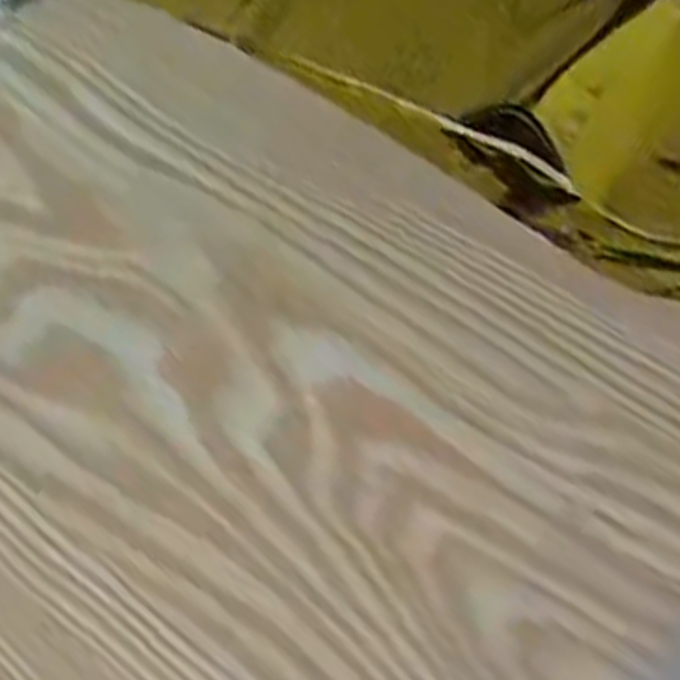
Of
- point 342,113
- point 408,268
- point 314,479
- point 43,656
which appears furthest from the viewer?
point 342,113

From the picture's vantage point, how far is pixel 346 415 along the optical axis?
36.5 cm

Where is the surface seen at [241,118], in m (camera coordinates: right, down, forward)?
(-0.040, -0.090, 0.447)

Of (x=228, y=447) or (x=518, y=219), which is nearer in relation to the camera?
(x=228, y=447)

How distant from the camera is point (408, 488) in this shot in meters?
0.348

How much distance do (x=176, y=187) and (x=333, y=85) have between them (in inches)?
3.31

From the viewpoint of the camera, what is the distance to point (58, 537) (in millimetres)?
339

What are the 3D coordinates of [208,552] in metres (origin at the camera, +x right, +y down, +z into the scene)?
(-0.040, 0.064, 0.335)

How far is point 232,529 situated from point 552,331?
130 millimetres

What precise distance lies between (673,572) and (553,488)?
42mm

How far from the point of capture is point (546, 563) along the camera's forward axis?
1.094 feet

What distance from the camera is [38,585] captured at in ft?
1.081

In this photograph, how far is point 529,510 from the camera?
344mm

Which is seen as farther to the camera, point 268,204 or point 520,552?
point 268,204

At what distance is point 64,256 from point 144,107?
3.37 inches

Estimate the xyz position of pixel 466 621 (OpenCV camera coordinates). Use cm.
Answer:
(3.6, 8.1, 32.2)

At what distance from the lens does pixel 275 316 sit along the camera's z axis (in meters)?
0.389

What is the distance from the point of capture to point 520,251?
15.98 inches

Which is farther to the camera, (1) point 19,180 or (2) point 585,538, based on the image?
(1) point 19,180

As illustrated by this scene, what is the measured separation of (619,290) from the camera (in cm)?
39.6

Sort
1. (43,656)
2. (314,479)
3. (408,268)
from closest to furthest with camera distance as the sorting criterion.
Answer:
(43,656) → (314,479) → (408,268)

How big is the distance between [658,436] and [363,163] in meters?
0.155
